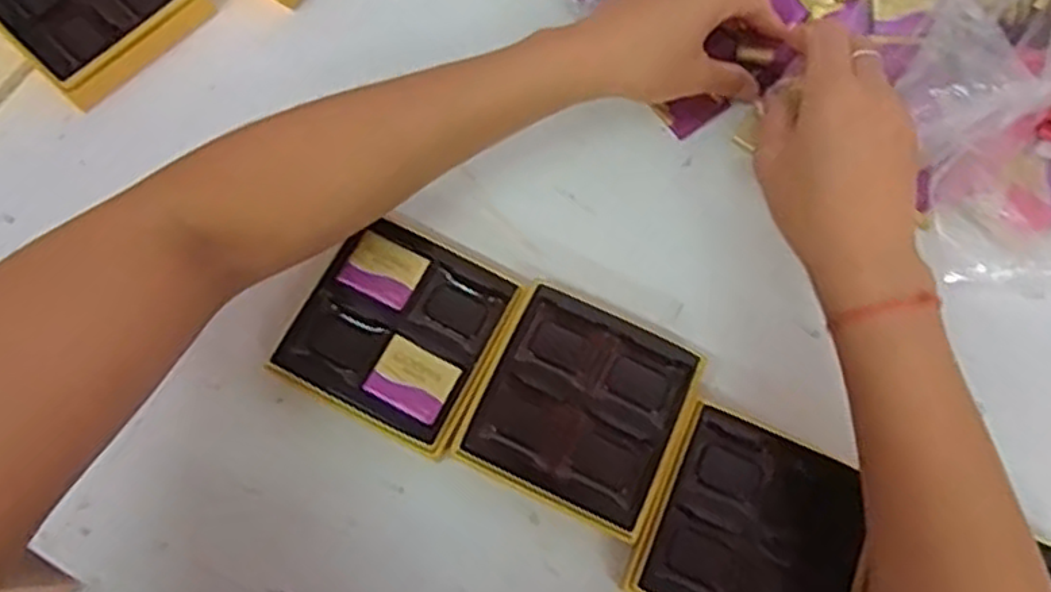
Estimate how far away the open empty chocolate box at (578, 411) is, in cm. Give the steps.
Edges: (495, 365), (667, 448)
Real size ≈ 9.6 cm
Apparent size = √((667 - 495)² + (448 - 365)²) = 191 px
Focal length ≈ 840 px
Distance from the camera = focal length · real size / apparent size = 840 · 9.6 / 191 = 42.2 cm
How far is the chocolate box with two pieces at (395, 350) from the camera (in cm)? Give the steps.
Edges: (312, 289), (478, 372)
Real size ≈ 9.4 cm
Apparent size = √((478 - 312)² + (372 - 289)²) = 186 px
Distance from the camera = focal length · real size / apparent size = 840 · 9.4 / 186 = 42.5 cm
